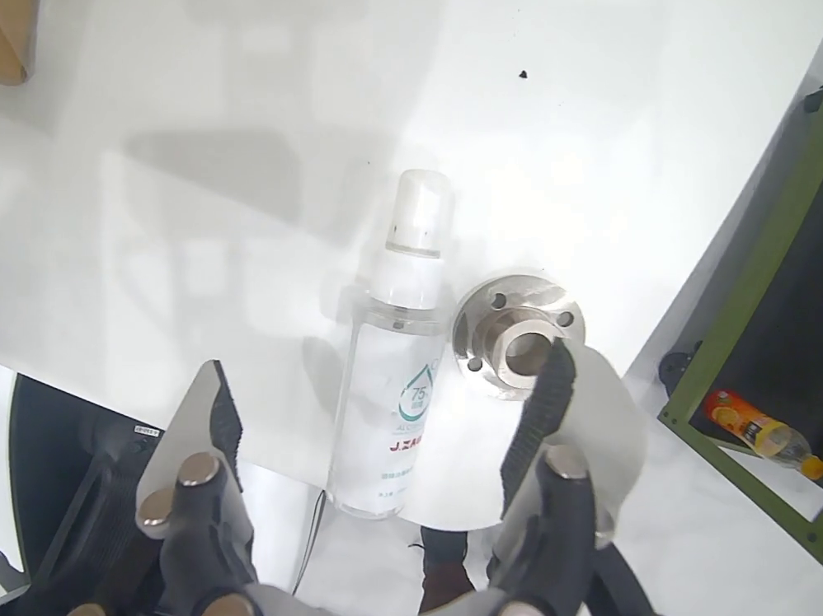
Tell me if the spray bottle at 397,339 would slide into a 5.1 centimetres opening without touching the sides.
Yes

